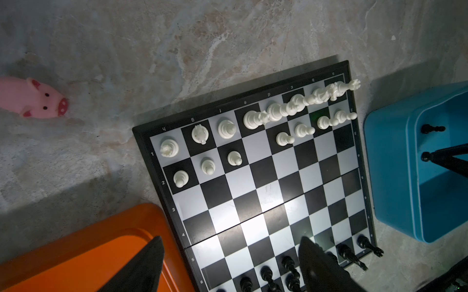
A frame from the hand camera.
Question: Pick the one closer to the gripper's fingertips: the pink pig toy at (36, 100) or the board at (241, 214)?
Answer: board

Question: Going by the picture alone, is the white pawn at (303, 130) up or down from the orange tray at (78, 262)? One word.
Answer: up

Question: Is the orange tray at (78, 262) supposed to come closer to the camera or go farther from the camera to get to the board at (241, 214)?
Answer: farther

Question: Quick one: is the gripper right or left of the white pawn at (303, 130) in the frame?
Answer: left

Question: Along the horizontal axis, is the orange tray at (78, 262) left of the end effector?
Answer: Yes

